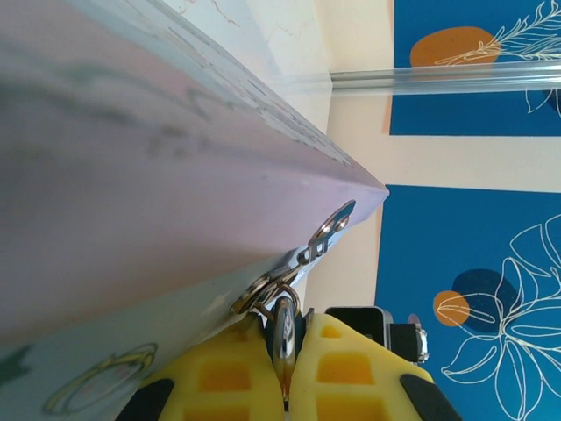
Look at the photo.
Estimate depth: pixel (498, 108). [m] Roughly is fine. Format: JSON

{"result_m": 0.69}

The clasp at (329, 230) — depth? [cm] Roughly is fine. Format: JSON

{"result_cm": 11}

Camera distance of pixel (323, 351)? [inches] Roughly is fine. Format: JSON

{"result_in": 3}

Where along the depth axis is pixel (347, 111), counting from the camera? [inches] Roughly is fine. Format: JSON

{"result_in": 31}

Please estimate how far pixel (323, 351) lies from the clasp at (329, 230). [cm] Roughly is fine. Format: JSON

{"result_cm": 4}

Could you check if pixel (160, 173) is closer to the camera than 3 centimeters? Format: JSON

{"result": false}

